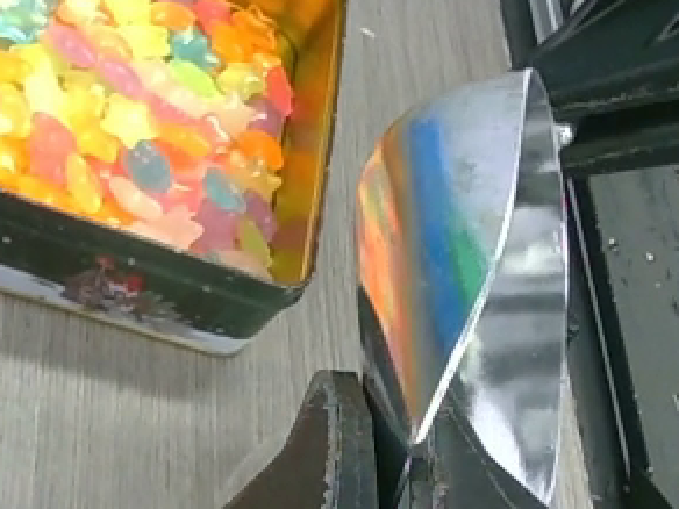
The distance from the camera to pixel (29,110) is 332 mm.
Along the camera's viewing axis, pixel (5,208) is 272 mm out.
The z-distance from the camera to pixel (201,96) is 372 mm.
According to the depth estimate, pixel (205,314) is 312 mm from the camera.
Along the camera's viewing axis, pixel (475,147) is 159 mm out.
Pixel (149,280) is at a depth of 297 mm.
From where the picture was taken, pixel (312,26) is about 414 mm away.
